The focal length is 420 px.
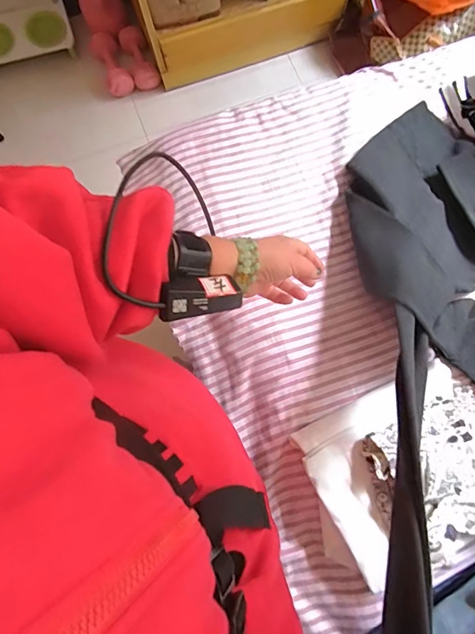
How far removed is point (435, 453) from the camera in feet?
1.970

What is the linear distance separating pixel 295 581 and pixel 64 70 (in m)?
1.684

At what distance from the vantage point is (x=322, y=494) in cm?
60.2

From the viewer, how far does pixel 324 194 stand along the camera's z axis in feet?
2.323

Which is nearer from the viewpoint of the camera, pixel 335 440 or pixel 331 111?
pixel 335 440

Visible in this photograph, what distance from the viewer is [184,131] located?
2.389 feet

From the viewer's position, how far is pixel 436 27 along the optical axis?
1.265m

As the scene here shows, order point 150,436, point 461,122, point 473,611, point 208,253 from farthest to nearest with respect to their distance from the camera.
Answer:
point 461,122 > point 473,611 > point 208,253 > point 150,436

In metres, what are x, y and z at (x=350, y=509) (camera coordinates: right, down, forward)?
(0.156, 0.260, 0.598)

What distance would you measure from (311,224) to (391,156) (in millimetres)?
194

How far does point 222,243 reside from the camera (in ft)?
1.384

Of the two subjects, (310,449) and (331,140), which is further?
(331,140)

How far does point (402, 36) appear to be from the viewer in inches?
52.33

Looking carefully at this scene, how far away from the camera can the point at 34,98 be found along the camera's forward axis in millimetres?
1511

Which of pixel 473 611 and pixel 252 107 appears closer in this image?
pixel 473 611

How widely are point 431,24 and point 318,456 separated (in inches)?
56.27

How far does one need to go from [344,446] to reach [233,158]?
1.632 ft

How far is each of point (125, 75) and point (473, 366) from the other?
4.585 feet

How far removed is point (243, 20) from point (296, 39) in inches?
9.14

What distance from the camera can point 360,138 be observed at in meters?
0.716

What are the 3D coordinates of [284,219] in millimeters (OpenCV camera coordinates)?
(80, -166, 703)

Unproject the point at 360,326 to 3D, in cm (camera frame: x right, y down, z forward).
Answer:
(19.9, 1.4, 67.3)

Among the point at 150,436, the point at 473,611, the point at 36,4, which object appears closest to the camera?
the point at 150,436
